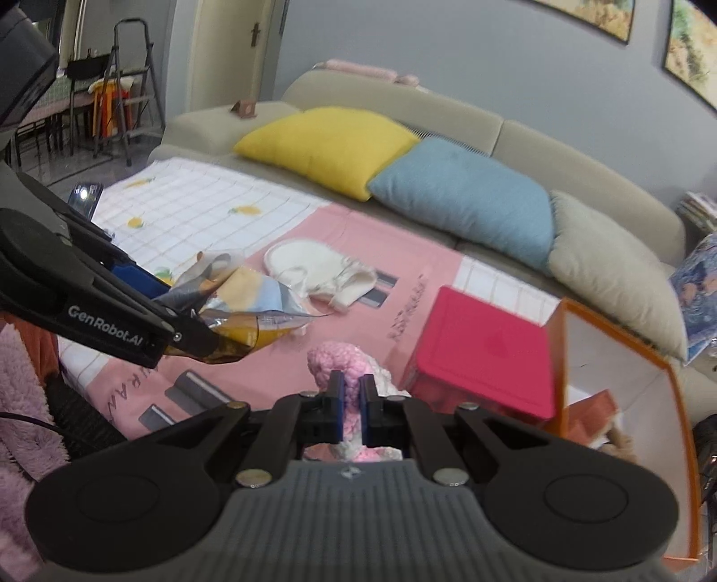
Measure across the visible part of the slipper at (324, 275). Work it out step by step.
Actual size ≈ 15.8 cm
Endpoints: (268, 248), (364, 294)
Size in pixels = √((364 − 268)² + (294 − 248)²) = 106 px
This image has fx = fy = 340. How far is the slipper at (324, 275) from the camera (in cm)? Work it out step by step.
Distance = focal length × actual size / size in pixels = 340 × 15.8 / 106 = 50.7 cm
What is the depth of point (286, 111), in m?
1.199
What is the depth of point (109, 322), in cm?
9.4
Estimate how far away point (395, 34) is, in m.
1.176
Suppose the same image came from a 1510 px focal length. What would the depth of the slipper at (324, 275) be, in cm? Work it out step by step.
Distance = focal length × actual size / size in pixels = 1510 × 15.8 / 106 = 225.1 cm
